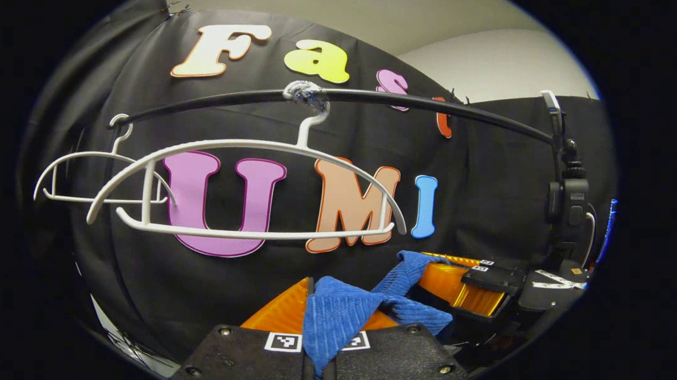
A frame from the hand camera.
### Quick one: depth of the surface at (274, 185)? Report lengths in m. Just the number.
0.491

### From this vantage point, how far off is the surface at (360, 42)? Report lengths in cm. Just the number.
64.0

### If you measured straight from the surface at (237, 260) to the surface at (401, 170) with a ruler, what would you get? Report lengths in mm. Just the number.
629

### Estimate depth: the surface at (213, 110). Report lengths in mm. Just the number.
408

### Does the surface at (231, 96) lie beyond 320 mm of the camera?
nope

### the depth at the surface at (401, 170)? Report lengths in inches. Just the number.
28.1

